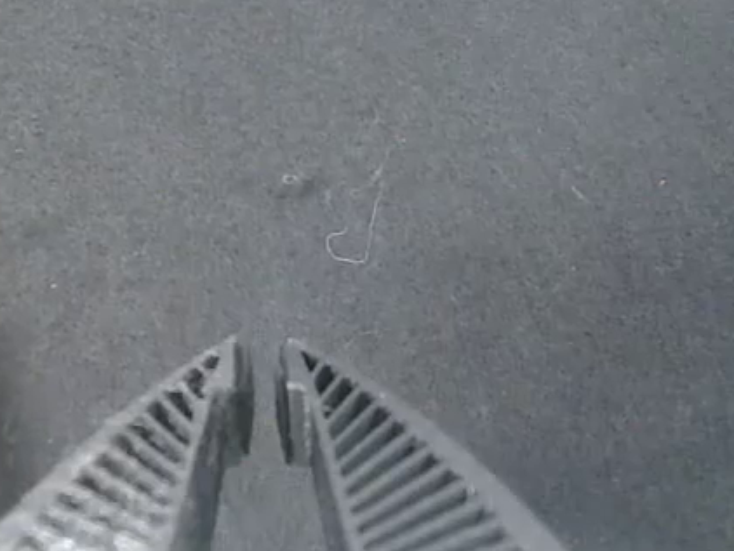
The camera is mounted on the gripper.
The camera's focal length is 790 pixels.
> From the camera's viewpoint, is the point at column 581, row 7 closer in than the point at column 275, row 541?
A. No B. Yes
A
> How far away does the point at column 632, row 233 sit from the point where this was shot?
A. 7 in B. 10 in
A
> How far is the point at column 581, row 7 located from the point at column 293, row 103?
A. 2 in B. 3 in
B
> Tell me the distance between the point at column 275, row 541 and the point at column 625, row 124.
5 in.
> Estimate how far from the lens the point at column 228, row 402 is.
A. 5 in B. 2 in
A
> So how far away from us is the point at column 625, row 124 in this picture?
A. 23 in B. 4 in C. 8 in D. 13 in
C
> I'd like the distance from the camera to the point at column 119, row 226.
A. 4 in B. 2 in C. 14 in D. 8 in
D
